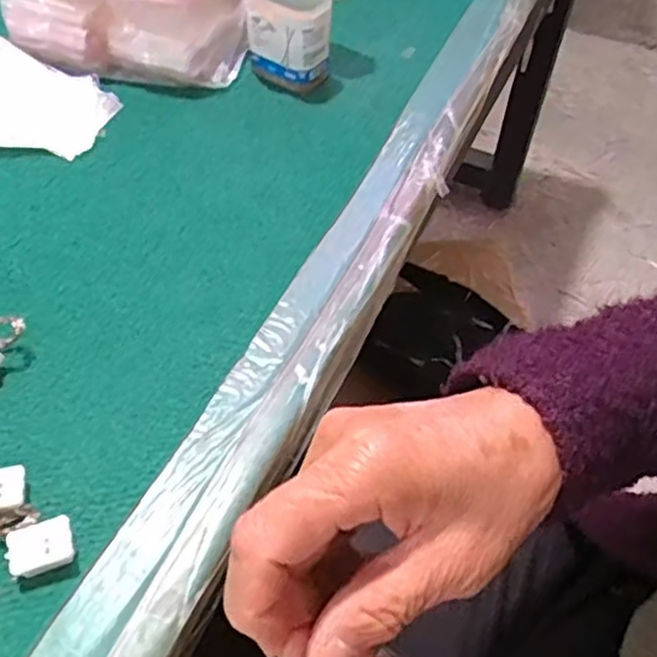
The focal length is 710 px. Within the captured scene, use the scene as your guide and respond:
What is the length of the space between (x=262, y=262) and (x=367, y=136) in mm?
155

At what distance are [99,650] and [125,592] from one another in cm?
2.5

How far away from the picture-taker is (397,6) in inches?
26.92

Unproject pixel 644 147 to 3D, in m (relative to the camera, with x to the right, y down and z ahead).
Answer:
(0.677, -0.388, 1.494)

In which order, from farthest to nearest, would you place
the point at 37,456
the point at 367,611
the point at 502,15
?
the point at 502,15 > the point at 37,456 > the point at 367,611

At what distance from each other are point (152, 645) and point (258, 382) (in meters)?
0.143

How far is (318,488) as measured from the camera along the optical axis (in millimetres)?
220

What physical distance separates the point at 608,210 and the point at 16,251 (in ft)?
3.949

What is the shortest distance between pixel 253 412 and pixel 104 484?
0.084 metres

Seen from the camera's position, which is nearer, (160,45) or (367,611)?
(367,611)

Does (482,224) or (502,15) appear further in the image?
(482,224)

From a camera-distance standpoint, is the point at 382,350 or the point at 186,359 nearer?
the point at 186,359

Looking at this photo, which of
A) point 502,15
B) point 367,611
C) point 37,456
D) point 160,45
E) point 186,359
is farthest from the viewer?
point 502,15

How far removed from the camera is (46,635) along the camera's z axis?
1.051 feet

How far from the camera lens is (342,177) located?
0.517m

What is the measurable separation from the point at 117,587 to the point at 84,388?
0.374 ft

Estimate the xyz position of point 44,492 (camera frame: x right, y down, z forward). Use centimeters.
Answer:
(-14.1, 8.1, 36.3)

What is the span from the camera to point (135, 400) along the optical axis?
0.397 metres

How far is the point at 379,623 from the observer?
0.759 feet

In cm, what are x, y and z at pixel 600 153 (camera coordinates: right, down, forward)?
(58.9, -37.8, 151.1)

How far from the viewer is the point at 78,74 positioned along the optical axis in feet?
1.921

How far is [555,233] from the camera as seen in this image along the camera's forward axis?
4.463 feet

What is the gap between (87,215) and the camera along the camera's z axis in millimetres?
485
